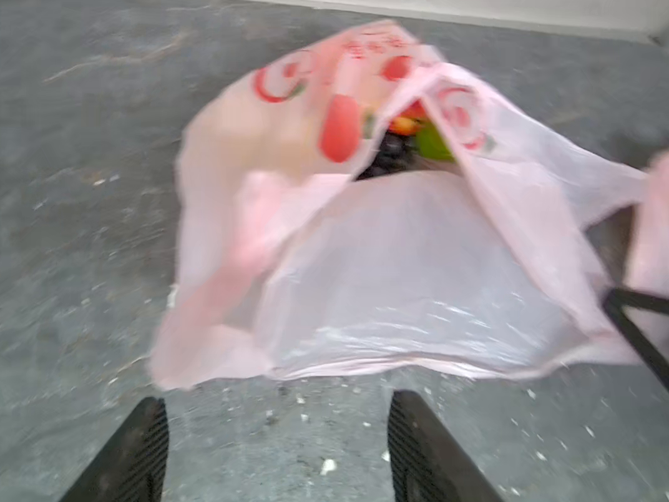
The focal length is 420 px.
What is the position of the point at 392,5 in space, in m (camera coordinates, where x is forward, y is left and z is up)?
(0.580, -0.083, 0.333)

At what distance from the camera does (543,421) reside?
439 mm

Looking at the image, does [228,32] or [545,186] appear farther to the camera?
[228,32]

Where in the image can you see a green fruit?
(435,143)

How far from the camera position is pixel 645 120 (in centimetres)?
62.3

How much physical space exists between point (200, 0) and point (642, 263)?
0.520 meters

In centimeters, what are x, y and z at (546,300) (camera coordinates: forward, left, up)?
(33.4, -15.0, -3.0)

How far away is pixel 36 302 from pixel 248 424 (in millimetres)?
208

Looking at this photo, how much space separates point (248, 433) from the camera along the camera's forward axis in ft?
1.194

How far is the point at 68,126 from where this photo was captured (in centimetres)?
39.7

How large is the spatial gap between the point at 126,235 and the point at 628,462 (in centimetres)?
50.3

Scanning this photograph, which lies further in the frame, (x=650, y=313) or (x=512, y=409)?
(x=512, y=409)

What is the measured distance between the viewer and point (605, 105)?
0.613m

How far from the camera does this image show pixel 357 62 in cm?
33.7

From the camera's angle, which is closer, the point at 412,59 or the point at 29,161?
the point at 412,59

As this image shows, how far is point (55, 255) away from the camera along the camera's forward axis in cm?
35.9

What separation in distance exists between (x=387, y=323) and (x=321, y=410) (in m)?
0.126

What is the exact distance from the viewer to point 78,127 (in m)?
0.400
